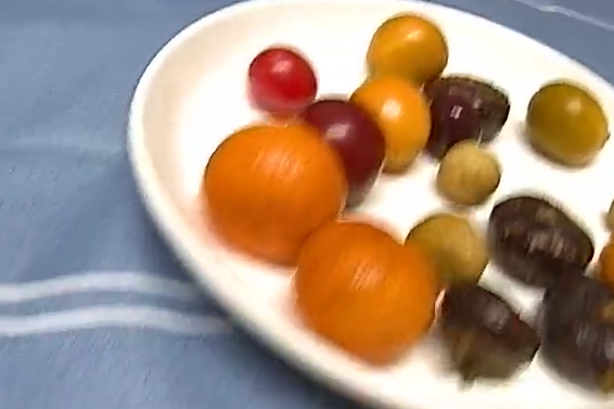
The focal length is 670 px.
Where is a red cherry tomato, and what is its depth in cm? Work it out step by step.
Location: (278, 80)
Edge pixels: (248, 81), (316, 81)
Size in pixels = 316 - 248 = 68 px
Actual size: about 2.8 cm
Depth = focal length * actual size / size in pixels = 670 * 2.8 / 68 = 27.6 cm
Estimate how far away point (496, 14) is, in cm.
40.3
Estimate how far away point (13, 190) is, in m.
0.246
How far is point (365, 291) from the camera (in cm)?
17.7
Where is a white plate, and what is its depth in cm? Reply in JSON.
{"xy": [188, 105], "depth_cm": 25.9}
